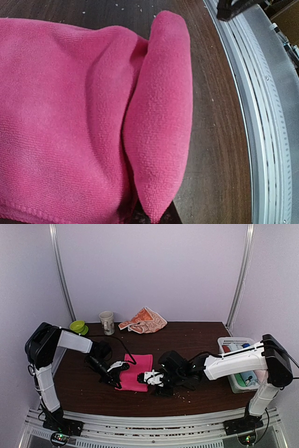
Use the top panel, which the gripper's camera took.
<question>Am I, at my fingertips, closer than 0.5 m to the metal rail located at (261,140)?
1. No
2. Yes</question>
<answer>2</answer>
